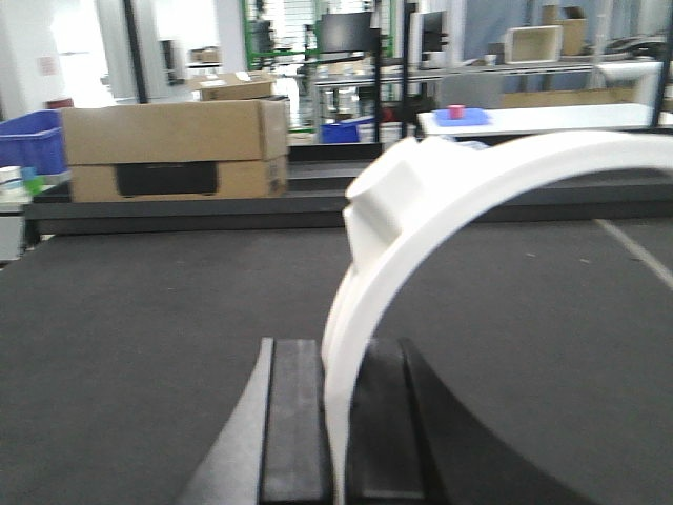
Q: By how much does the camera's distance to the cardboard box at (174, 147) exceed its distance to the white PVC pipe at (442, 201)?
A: By about 42.9 inches.
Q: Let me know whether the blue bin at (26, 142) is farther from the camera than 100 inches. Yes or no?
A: no
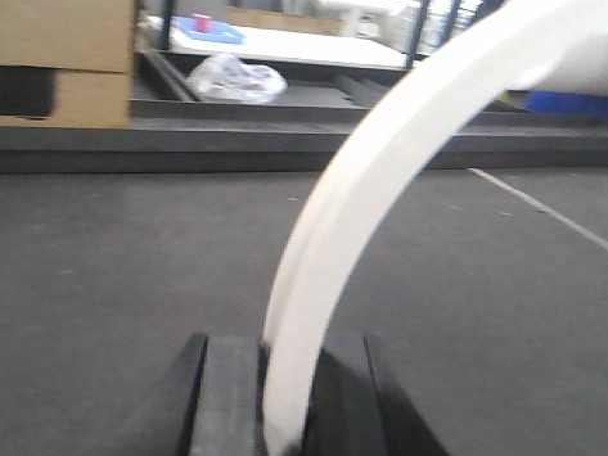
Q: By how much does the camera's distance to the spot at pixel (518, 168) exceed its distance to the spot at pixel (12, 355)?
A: By about 32.6 inches.
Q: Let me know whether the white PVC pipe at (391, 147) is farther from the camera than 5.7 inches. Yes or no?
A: no
